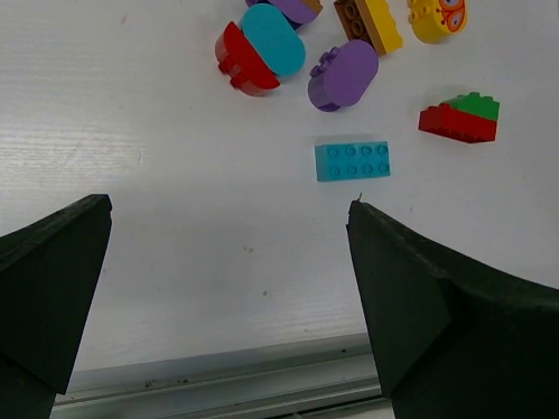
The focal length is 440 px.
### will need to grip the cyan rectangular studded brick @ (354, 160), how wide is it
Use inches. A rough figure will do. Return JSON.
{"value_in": 1}

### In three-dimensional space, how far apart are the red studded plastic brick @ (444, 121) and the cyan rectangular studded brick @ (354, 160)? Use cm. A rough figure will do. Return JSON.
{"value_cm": 9}

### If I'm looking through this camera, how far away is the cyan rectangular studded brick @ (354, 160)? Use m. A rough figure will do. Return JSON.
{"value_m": 0.38}

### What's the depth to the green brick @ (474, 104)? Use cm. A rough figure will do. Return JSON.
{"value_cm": 41}

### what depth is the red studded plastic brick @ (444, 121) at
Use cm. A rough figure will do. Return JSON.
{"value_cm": 40}

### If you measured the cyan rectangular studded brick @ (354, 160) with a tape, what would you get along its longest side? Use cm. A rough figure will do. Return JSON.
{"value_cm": 7}

